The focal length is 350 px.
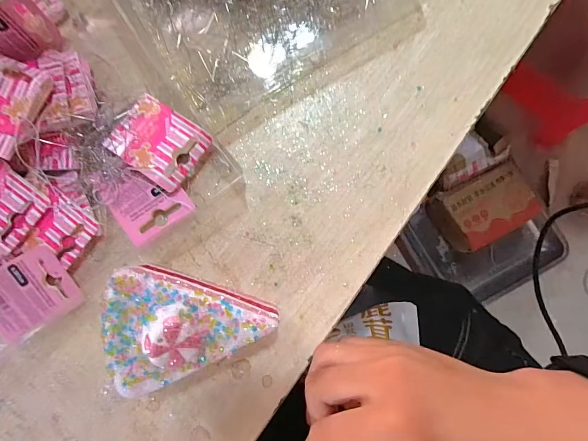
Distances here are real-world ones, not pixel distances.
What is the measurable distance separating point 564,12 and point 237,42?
1082 mm

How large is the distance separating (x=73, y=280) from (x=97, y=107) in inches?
4.44

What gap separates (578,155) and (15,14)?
1.128 m

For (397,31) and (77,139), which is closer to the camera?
(77,139)

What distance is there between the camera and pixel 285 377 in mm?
218

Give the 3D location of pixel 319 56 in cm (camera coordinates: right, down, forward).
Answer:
(1.6, -10.7, 23.0)

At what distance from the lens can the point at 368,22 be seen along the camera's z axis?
0.234 metres

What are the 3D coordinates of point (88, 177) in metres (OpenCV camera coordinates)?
(-0.133, -0.028, 0.213)

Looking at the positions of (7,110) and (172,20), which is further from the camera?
(172,20)

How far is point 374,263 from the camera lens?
0.224m

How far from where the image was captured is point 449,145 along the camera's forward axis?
23.0cm

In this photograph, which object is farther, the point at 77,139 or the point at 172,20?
the point at 172,20

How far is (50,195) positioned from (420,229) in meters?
0.854

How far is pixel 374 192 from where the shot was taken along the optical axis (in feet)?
0.746

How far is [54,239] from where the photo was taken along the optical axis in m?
0.208

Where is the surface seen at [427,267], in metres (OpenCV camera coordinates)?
(0.333, 0.119, 0.910)

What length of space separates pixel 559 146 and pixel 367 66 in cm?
92.0

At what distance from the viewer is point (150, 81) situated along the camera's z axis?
8.86 inches

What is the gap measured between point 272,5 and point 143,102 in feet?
0.348

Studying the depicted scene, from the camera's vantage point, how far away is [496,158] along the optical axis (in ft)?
2.646

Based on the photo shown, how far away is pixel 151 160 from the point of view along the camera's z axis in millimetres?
206
